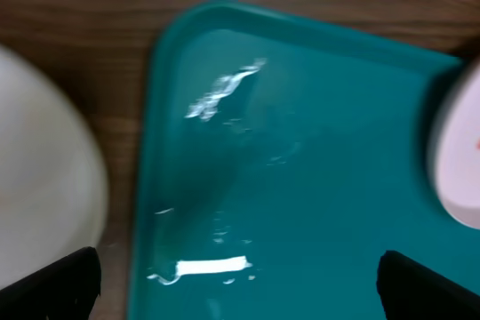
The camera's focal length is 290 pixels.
The approach depth from the fingertips to the smeared plate located at [478, 152] is about 0.182 m.
The remaining forward travel before the fingers are even with the white plate located at [16, 178] is 0.092 m.
Measured left/right from the fingertips, the white plate located at [16, 178] sits 0.146 m left.
